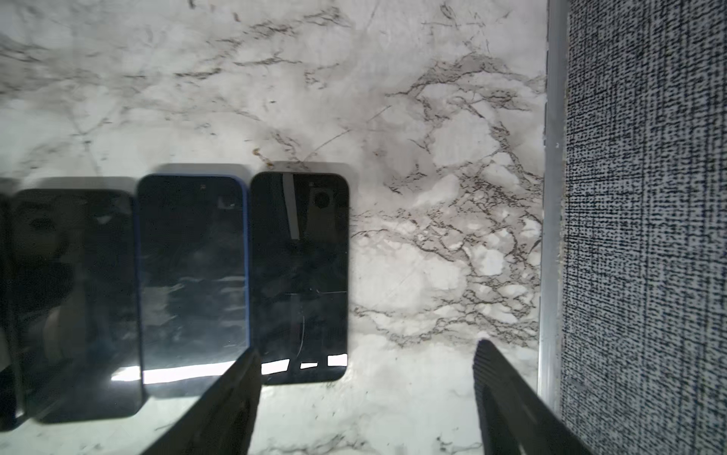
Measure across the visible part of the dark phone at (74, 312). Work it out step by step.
Physical size ≈ 14.5 cm
Opposite edges: (68, 190), (80, 420)
Size in pixels = √((80 − 68)² + (420 − 190)²) = 230 px
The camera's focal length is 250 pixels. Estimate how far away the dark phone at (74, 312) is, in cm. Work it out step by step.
Depth = focal length × physical size / size in pixels = 250 × 14.5 / 230 = 15.8 cm
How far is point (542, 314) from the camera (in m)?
0.222
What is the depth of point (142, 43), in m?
0.173
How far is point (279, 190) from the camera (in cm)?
18.0
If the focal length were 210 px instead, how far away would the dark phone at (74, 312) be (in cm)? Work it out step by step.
Depth = focal length × physical size / size in pixels = 210 × 14.5 / 230 = 13.2 cm
